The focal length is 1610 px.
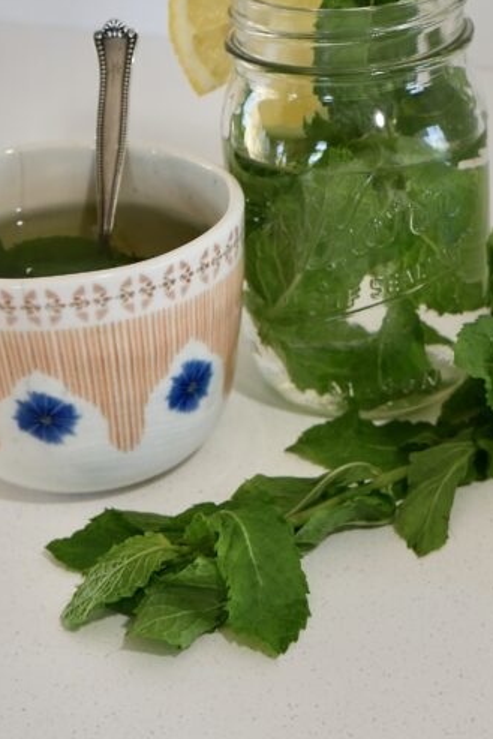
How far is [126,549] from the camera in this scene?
0.62 metres

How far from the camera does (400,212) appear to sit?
692mm

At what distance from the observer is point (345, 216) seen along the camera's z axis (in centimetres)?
69

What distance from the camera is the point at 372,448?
2.31 ft

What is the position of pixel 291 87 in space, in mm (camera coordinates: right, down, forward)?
(20, -122, 701)

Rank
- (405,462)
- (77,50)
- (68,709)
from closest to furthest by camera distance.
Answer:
(68,709), (405,462), (77,50)

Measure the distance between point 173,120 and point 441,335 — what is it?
47 cm

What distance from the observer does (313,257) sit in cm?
70

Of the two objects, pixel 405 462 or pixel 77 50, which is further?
pixel 77 50

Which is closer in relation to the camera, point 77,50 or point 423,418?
point 423,418

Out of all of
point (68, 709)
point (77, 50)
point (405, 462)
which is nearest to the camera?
point (68, 709)

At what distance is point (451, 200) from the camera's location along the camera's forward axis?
2.30ft

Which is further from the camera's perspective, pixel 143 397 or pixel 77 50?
pixel 77 50

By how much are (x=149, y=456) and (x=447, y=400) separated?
0.47ft

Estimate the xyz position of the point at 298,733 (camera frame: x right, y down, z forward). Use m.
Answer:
(0.02, 0.13, 0.57)

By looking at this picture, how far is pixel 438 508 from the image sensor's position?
667 millimetres

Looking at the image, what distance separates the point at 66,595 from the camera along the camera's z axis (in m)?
0.66

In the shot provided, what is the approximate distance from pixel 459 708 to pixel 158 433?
0.61 ft

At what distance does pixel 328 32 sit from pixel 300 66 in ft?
0.07

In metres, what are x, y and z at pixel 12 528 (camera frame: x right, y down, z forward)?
(-0.10, 0.07, 0.71)

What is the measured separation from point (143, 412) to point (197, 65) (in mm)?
188

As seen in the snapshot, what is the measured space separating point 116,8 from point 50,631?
0.84m

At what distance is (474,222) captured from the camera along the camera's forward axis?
28.3 inches
